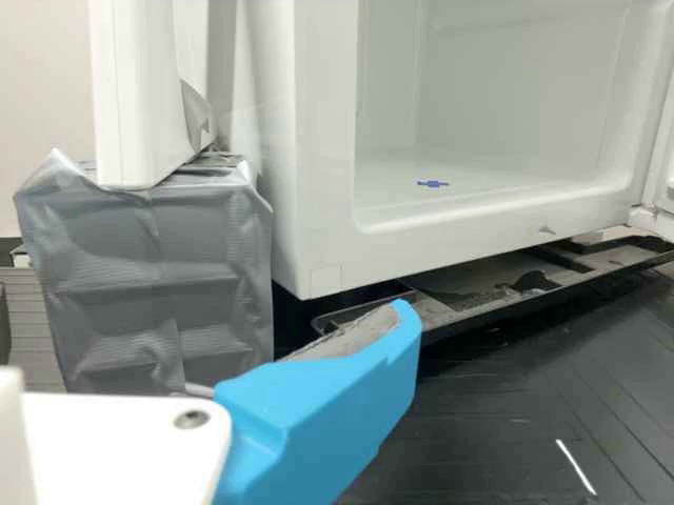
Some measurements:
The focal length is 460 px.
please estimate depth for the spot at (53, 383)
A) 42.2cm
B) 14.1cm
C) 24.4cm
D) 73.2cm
C)

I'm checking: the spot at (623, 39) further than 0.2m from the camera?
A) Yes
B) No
A)

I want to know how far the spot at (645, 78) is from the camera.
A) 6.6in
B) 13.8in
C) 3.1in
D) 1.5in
B)

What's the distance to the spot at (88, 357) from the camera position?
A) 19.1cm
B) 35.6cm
A)

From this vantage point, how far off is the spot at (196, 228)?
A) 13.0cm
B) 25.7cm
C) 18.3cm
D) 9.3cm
C)

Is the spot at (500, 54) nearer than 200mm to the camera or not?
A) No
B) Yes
A)

